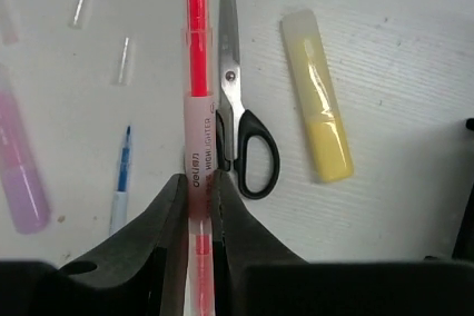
gripper aperture needed for the yellow marker at (300, 33) (millimeters)?
23 mm
Measure longest side of the yellow marker at (300, 33).
Options: 30 mm | 75 mm | 118 mm | 47 mm
118 mm
